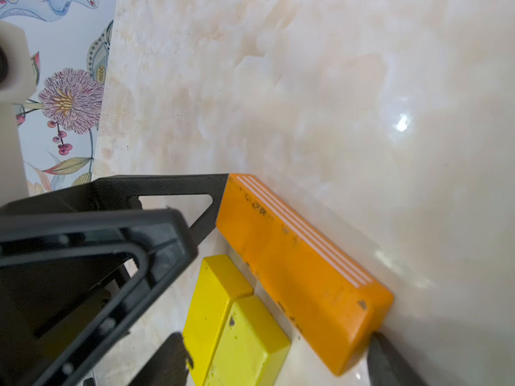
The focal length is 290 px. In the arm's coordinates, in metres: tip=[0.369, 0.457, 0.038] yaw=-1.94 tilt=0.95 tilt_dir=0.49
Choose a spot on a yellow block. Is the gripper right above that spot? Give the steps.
Yellow block: pixel (254, 346)
Going straight down, the gripper lands at: (328, 338)
Gap right in the image ≈ -0.026 m
Gap up in the image ≈ -0.007 m
Image right, in the arm's axes = (cos(yaw), sin(yaw)) = (cos(-1.94), sin(-1.94)) = (-0.361, -0.933)
Image up, in the arm's axes = (-sin(yaw), cos(yaw)) = (0.933, -0.361)
Move = gap right × image right + gap up × image up = -0.026 × (-0.361, -0.933) + (-0.007) × (0.933, -0.361) = (0.003, 0.027) m
New position = tip + move = (0.369, 0.457) + (0.003, 0.027) = (0.372, 0.484) m
Length of the move = √(0.003² + 0.027²) = 0.027 m
Lined up (within 0.02 m)? 0.027 ≥ 0.02, so no
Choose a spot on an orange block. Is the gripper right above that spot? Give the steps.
Orange block: pixel (326, 292)
Going straight down, the gripper lands at: (328, 338)
Gap right in the image ≈ 0.014 m
Gap up in the image ≈ 0.020 m
Image right, in the arm's axes = (cos(yaw), sin(yaw)) = (cos(-1.94), sin(-1.94)) = (-0.361, -0.933)
Image up, in the arm's axes = (-sin(yaw), cos(yaw)) = (0.933, -0.361)
Move = gap right × image right + gap up × image up = 0.014 × (-0.361, -0.933) + 0.020 × (0.933, -0.361) = (0.014, -0.020) m
New position = tip + move = (0.369, 0.457) + (0.014, -0.020) = (0.383, 0.437) m
Length of the move = √(0.014² + (-0.020)²) = 0.024 m
Lined up (within 0.02 m)? 0.024 ≥ 0.02, so no
